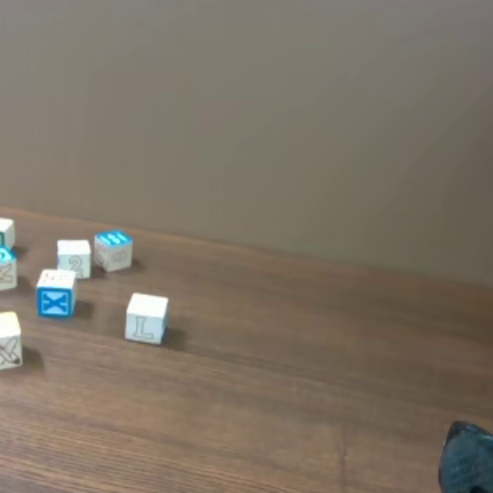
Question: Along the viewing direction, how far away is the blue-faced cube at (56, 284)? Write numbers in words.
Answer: forty-four centimetres

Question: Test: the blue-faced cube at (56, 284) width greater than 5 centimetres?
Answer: no

